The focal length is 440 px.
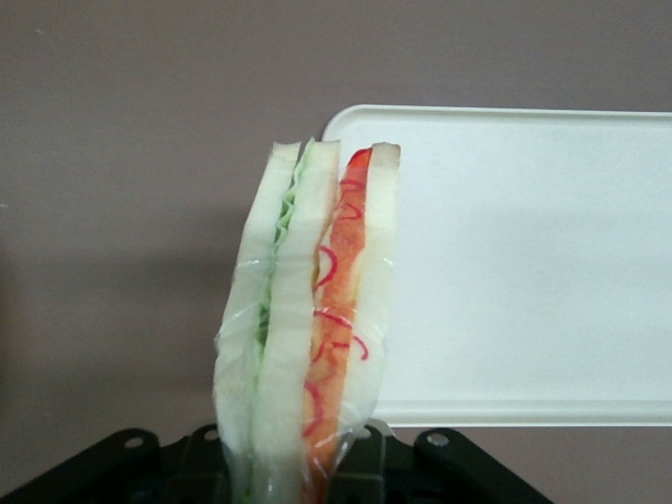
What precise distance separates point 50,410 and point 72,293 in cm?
10.6

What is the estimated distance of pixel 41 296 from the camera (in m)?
0.365

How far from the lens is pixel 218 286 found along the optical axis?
0.370 metres

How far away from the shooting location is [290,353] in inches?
4.60

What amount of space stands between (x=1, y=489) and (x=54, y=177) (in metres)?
0.277

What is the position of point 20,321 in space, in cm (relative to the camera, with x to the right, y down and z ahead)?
(-26.6, 5.9, 36.7)

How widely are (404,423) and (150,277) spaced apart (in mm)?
250

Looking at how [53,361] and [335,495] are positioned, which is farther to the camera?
[53,361]

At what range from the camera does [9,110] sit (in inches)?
13.75

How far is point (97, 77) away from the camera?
1.145ft

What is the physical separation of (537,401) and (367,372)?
33.3 cm

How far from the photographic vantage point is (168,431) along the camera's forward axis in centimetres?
38.1

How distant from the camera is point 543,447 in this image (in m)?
0.393

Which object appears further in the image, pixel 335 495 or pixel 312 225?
pixel 312 225

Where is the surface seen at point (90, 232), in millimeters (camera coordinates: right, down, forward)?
(-202, -16, 361)

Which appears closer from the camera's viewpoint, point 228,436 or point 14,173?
point 228,436

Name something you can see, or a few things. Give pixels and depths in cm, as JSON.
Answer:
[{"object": "sandwich", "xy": [311, 319], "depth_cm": 12.3}]

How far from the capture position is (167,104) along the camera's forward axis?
0.353 meters
